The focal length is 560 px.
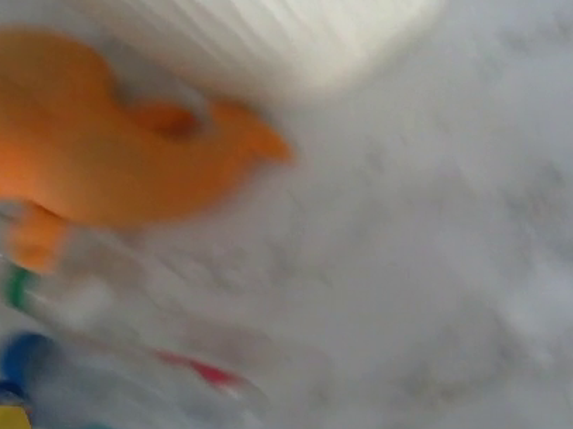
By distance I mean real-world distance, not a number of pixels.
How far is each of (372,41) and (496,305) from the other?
148 mm

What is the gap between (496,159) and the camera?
10.81 inches

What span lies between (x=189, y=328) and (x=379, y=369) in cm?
11.3

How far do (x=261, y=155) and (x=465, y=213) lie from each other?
0.12 m

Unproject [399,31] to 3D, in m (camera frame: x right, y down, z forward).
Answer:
(0.061, -0.098, 0.297)

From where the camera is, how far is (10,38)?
1.080 ft

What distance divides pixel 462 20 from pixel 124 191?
206 mm

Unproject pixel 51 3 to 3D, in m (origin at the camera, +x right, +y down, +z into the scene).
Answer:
(-0.185, -0.166, 0.443)

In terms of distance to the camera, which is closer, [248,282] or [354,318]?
[354,318]

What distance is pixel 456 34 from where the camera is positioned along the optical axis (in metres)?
0.30

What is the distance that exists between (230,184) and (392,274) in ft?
0.34

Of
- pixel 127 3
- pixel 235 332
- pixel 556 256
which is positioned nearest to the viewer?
pixel 127 3

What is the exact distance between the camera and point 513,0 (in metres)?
0.29

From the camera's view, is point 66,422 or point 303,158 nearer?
point 66,422

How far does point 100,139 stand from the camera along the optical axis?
310mm

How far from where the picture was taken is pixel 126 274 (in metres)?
0.35

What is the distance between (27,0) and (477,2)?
14.00 inches

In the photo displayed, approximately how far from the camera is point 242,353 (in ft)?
0.99

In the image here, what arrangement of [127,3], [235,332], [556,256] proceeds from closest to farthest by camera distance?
1. [127,3]
2. [556,256]
3. [235,332]

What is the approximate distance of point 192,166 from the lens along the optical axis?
313mm

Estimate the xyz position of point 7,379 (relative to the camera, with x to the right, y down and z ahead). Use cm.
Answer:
(-15.7, 9.3, 31.2)

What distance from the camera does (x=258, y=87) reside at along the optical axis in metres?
0.30

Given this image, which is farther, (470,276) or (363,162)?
(363,162)
